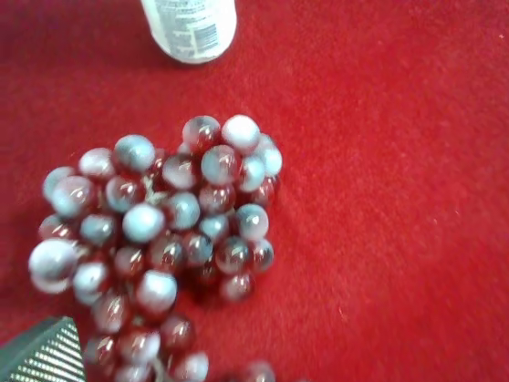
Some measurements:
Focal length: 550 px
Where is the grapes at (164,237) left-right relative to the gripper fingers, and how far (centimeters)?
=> 6.3 to the left
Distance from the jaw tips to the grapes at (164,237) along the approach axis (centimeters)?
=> 14.0
